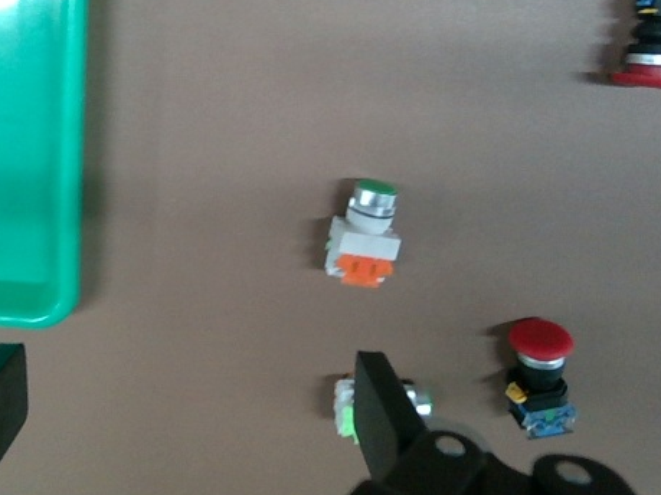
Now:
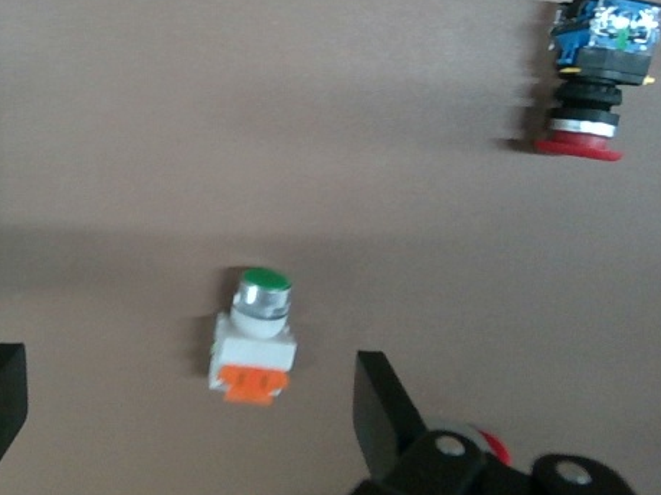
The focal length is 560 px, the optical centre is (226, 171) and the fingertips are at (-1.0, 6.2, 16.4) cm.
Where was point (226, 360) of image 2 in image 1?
[344, 250]
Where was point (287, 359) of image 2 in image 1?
[393, 251]
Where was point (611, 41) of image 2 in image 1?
out of view
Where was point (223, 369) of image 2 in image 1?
[341, 257]
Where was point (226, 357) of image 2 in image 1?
[344, 248]
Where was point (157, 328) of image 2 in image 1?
[283, 228]
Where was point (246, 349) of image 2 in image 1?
[360, 242]
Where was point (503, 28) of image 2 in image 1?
out of view
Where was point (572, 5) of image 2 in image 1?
out of view
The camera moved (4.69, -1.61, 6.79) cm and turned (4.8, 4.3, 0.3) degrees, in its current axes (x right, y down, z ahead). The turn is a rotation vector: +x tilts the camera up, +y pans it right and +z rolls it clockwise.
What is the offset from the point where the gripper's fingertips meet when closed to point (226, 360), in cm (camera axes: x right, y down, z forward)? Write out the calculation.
In image 1: (344, 250)
Lens distortion: small
Without the rotation = (344, 250) rotated by (-4.8, -4.3, -0.3) degrees = (303, 297)
Shift in x = 303 − 226 = 77 px
Pixels from centre = 303 − 226 = 77 px
Depth = (focal length × move right − pixels from centre × move ahead) / shift = (560 × 4.69 − 77 × 6.79) / 77 = (2626.4 − 522.83) / 77 = 2103.57 / 77 = 27.3 cm
Right of the camera = (x − centre x) × depth / focal length = (226 − 226) × 27.3 / 560 = 0.0 cm
Down from the camera = (y − centre y) × depth / focal length = (360 − 171) × 27.3 / 560 = 9.2 cm
From the fingertips = (right, down, depth) − fingertips = (0.0, 9.2, 27.3) − (-1.0, 6.2, 16.4) = (1.0, 3.0, 10.9) cm
Between the fingers? no
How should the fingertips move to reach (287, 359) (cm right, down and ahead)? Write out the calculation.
In image 1: (393, 251)
Lens distortion: small
Without the rotation = (393, 251) rotated by (-4.8, -4.3, -0.3) degrees = (351, 297)
Shift in x = 351 − 287 = 64 px
Pixels from centre = 351 − 226 = 125 px
Depth = (focal length × move right − pixels from centre × move ahead) / shift = (560 × 4.69 − 125 × 6.79) / 64 = (2626.4 − 848.75) / 64 = 1777.65 / 64 = 27.8 cm
Right of the camera = (x − centre x) × depth / focal length = (287 − 226) × 27.8 / 560 = 3.0 cm
Down from the camera = (y − centre y) × depth / focal length = (359 − 171) × 27.8 / 560 = 9.3 cm
From the fingertips = (right, down, depth) − fingertips = (3.0, 9.3, 27.8) − (-1.0, 6.2, 16.4) = (4.0, 3.1, 11.4) cm
Between the fingers? no
